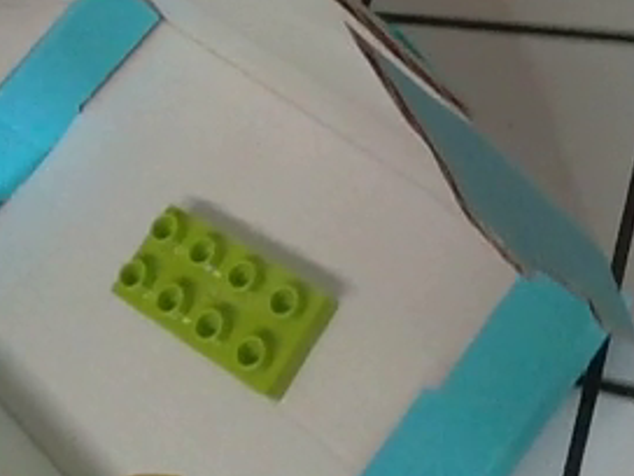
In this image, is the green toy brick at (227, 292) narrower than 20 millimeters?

Nope.

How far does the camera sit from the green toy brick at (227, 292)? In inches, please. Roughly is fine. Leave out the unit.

10

